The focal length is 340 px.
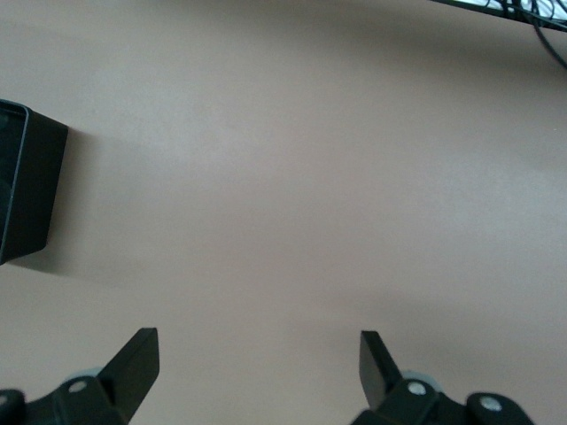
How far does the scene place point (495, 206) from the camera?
57.4 centimetres

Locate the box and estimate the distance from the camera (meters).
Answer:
(27, 196), 0.515 meters

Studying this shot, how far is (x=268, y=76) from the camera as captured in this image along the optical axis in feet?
1.884

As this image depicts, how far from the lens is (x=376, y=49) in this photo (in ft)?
1.865

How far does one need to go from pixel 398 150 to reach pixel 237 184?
10.87 inches

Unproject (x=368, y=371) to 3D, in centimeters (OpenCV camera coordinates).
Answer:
(3.2, 6.2, 13.4)

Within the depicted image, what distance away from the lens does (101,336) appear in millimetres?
597

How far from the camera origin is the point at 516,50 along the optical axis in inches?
22.18

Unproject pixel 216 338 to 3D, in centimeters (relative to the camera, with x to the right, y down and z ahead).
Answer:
(-12.0, 21.7, 59.3)

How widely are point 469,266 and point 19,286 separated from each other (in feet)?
2.565

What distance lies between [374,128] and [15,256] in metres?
0.600

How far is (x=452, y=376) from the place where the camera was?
586 millimetres

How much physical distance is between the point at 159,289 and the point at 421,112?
54.0 cm

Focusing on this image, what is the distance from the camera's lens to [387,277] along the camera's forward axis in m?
0.583

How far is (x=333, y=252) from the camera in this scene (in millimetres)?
583
